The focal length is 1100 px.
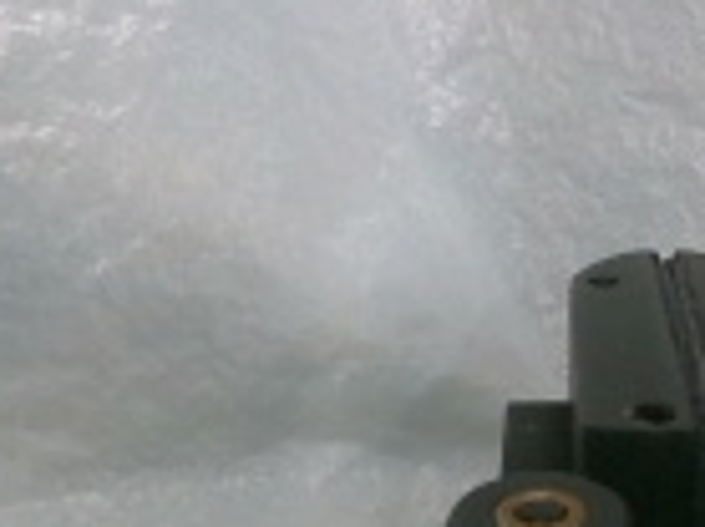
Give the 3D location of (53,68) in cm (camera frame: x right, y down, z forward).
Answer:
(-4.7, -3.1, 20.0)

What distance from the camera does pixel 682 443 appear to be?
82 mm

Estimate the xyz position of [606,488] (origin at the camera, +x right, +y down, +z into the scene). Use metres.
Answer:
(0.018, 0.016, 0.077)

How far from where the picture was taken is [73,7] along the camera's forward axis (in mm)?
204

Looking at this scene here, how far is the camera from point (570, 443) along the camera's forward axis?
0.311 feet

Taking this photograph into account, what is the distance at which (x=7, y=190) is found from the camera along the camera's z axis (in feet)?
0.641

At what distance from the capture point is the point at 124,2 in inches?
8.02

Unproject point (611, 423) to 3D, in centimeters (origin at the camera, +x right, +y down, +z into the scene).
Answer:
(2.0, 1.2, 8.3)

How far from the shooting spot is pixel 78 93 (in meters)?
0.199

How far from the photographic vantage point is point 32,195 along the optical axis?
19.5 cm

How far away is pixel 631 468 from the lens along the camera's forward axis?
0.083 metres

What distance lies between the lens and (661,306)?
107mm
